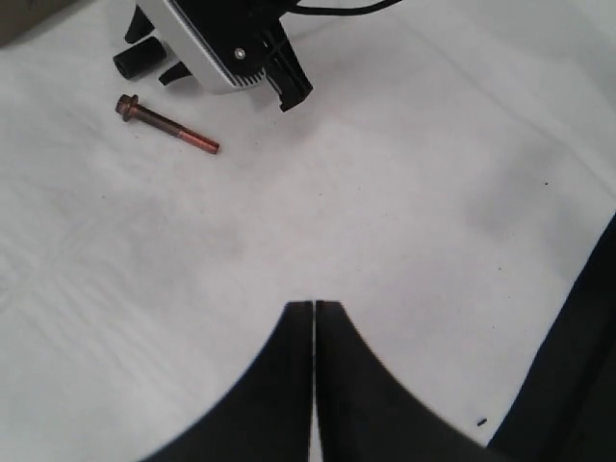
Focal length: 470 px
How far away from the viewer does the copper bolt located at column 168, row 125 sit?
The camera is 33.9 centimeters from the copper bolt located at column 168, row 125.
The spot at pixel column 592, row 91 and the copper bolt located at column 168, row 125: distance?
I get 41.5 centimeters.
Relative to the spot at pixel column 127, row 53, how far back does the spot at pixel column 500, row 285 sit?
by 5.1 centimeters
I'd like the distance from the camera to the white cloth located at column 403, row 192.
It's 38.7 centimeters away.
